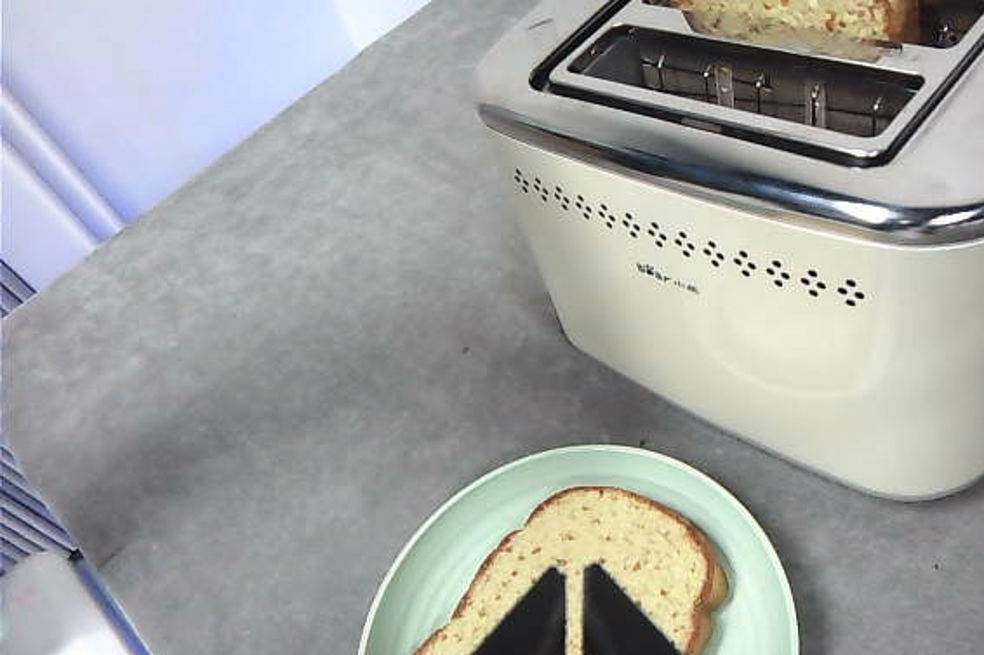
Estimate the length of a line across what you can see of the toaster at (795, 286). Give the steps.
True size ≈ 18.4 cm
Edge pixels: (795, 39), (795, 463)
Apparent size = 463 - 39 = 424 px
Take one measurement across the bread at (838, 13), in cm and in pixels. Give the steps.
True size ≈ 9.1 cm
Edge pixels: (694, 13), (917, 13)
Apparent size = 917 - 694 = 223 px
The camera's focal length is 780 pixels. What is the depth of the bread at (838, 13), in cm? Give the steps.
Depth = focal length × true size / apparent size = 780 × 9.1 / 223 = 31.8 cm
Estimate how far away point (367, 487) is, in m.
0.461
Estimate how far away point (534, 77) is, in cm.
33.4
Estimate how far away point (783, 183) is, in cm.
25.5
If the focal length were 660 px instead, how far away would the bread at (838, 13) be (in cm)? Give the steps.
Depth = focal length × true size / apparent size = 660 × 9.1 / 223 = 26.9 cm
